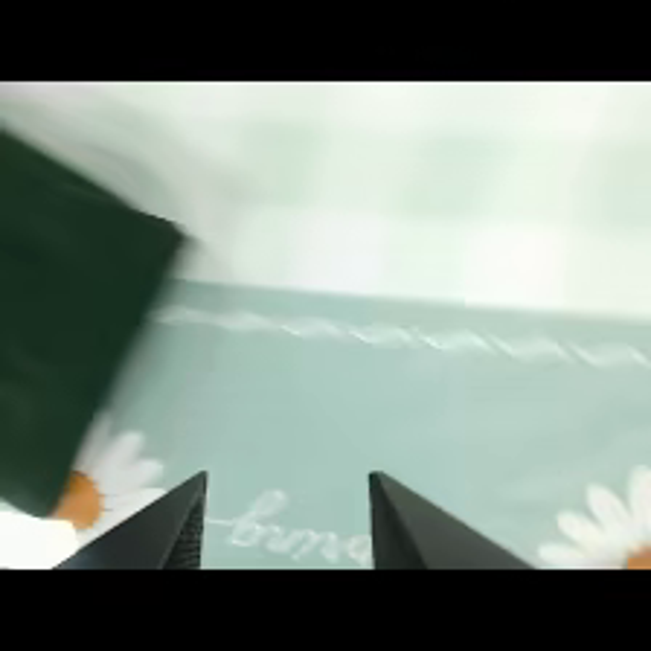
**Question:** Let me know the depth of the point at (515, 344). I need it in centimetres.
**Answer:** I'd estimate 32.7 cm.

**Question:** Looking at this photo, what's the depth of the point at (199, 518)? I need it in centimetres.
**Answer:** The depth is 17.8 cm.

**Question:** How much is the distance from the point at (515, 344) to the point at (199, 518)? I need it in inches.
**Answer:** My estimate is 8.2 in.

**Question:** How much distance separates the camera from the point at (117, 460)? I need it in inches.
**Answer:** 15.5 in.

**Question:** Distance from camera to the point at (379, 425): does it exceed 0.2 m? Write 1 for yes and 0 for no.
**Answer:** 1

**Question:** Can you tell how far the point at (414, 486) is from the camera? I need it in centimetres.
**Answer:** Depth: 35.9 cm.

